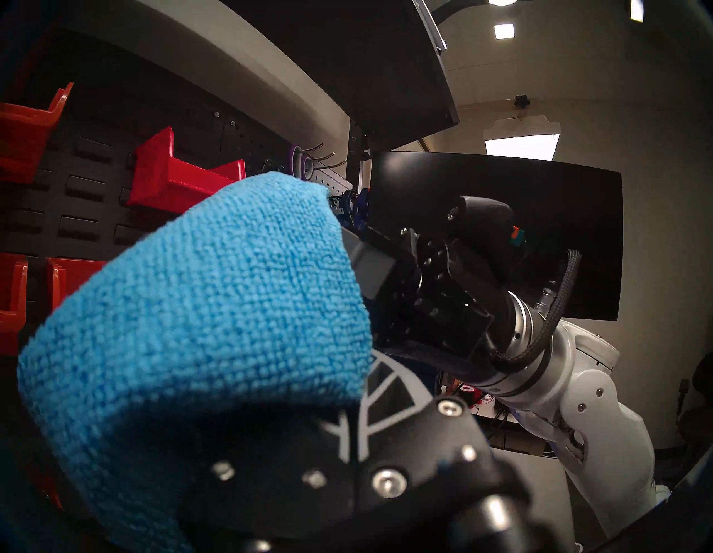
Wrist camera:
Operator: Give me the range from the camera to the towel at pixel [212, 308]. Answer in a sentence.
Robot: It's 5.6cm away.
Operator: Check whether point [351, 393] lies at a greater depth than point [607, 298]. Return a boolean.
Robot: false
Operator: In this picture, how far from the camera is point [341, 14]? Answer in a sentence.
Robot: It's roughly 41.5cm from the lens.
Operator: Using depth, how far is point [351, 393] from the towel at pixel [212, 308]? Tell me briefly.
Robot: Roughly 4.6cm in a straight line.
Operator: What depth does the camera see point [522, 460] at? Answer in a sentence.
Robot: That's 60.1cm.
